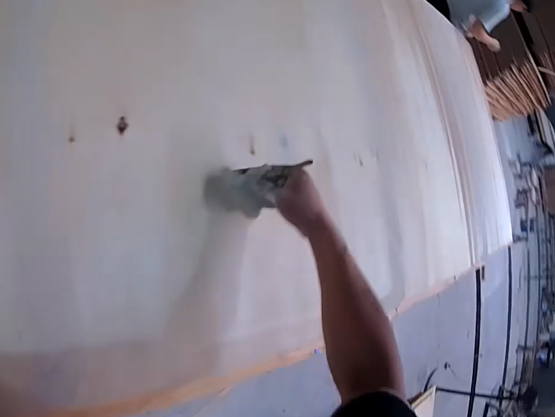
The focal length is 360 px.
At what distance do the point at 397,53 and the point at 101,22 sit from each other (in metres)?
0.963

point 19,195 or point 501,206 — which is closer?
point 19,195

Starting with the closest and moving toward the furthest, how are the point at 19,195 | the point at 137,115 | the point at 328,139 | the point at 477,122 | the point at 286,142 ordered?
the point at 19,195 → the point at 137,115 → the point at 286,142 → the point at 328,139 → the point at 477,122

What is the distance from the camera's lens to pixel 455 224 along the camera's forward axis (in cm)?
118.3

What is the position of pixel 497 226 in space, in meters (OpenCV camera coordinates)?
(1.136, 0.104, 1.602)

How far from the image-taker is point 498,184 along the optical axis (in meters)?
1.708

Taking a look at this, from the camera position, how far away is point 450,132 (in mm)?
1284

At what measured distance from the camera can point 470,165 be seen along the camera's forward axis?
1401 millimetres

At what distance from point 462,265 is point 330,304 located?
963 millimetres

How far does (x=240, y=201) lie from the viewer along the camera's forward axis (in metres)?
0.580

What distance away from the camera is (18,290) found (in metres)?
0.371

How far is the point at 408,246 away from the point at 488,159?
3.495 ft

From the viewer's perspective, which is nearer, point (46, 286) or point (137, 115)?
point (46, 286)

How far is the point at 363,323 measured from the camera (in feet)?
1.408

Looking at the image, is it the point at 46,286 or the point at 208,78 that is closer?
the point at 46,286

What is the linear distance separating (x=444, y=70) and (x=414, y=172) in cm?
69.1

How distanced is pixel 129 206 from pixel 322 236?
0.918ft

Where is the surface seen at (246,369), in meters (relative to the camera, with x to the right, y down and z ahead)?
(-0.049, 0.284, 0.591)

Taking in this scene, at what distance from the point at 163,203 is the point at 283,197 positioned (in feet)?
0.590

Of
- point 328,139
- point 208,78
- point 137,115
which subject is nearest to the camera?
point 137,115

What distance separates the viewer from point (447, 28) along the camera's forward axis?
1559 millimetres

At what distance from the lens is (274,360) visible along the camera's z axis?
24.86 inches

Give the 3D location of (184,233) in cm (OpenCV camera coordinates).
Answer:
(-14.2, 3.9, 54.3)
